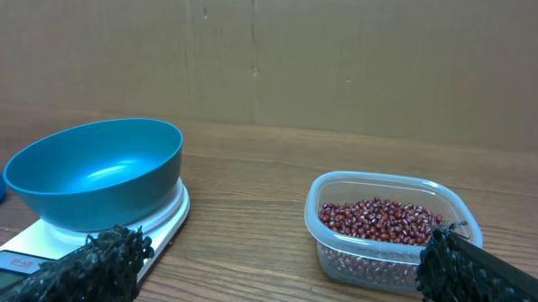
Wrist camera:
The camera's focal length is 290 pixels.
To slip past the white scale @ <45, 242> without contact, should the gripper travel along the left or right part of the frame?
[a] left
[b] right
Answer: [b]
Would tapping the teal-blue bowl @ <93, 177> from the right move it closer to the middle of the image?
[a] yes
[b] no
Answer: [b]
If this photo were flipped left-to-right, on which side would the white scale @ <45, 242> appear, right or left?
[a] left
[b] right
Answer: [b]
